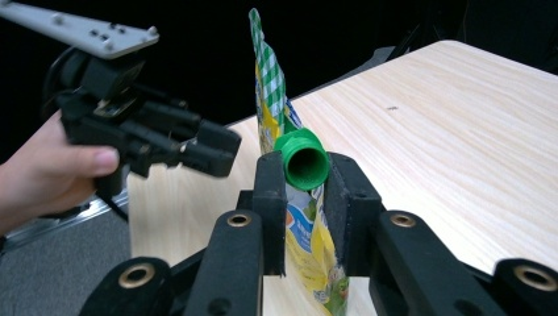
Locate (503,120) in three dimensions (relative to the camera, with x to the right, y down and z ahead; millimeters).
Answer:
(281, -46, 355)

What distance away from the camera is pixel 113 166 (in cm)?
20.6

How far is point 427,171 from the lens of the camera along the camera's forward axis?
0.319 m

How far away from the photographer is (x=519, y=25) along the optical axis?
1.156 m

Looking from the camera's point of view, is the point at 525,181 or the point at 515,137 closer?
the point at 525,181

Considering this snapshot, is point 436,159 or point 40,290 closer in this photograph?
point 436,159

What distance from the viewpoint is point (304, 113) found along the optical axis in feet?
1.427

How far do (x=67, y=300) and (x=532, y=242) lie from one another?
1231 mm

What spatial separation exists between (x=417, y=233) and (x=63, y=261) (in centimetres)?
135.6

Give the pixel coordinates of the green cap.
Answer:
(304,159)

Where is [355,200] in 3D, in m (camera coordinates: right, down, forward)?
(0.020, 0.011, 0.074)

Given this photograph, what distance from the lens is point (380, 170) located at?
1.091 ft

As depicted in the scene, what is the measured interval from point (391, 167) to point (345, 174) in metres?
0.268

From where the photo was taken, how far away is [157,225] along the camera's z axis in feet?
1.089

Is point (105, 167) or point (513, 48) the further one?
point (513, 48)

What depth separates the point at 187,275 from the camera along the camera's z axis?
0.064 metres

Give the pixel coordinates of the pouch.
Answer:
(266, 73)

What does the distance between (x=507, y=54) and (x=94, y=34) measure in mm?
1580

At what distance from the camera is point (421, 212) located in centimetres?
28.5
